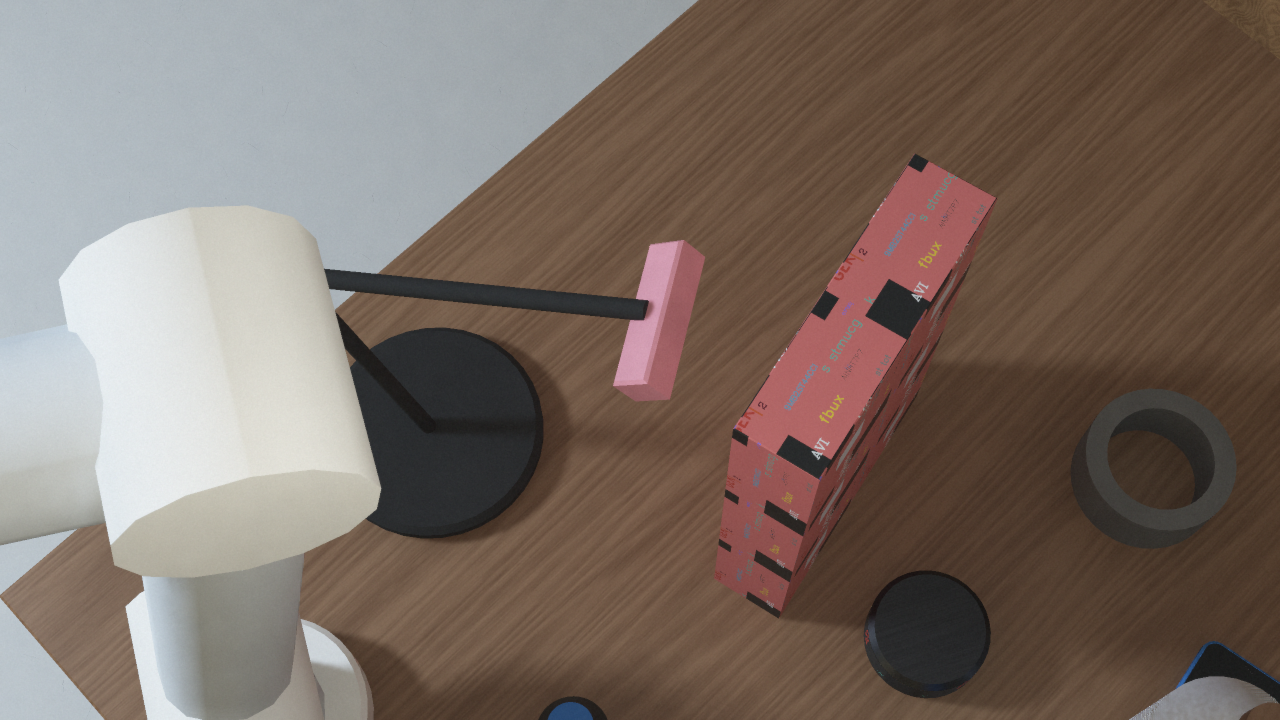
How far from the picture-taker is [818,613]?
1203 mm

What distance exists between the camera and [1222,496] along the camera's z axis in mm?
1183

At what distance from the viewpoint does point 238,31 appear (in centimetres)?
240.6

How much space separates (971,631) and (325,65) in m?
1.522

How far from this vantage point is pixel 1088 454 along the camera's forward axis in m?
1.195

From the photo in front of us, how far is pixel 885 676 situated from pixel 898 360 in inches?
12.43

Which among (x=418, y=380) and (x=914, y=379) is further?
(x=418, y=380)

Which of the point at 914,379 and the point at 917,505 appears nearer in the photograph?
the point at 914,379

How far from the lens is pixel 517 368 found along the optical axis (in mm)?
1256

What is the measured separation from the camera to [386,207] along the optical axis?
2.299m

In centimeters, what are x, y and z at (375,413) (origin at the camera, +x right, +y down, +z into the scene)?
(-19.6, 4.0, 124.4)

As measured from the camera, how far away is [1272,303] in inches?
50.76

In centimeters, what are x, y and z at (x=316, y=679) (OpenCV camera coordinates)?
(-22.1, 21.9, 115.0)

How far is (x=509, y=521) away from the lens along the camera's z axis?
1.230 metres

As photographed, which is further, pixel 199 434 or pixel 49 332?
pixel 49 332

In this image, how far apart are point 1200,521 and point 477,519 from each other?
0.512 metres

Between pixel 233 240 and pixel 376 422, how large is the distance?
61.5 centimetres

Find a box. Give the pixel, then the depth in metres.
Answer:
(845, 383), 0.920 metres
